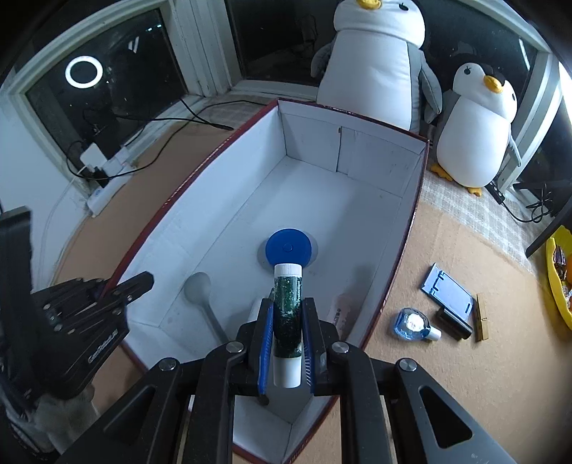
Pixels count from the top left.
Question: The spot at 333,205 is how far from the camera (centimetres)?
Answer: About 27.1 centimetres

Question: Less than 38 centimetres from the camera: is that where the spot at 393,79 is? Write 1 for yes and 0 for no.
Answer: 1

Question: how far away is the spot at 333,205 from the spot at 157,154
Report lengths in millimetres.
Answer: About 379 millimetres

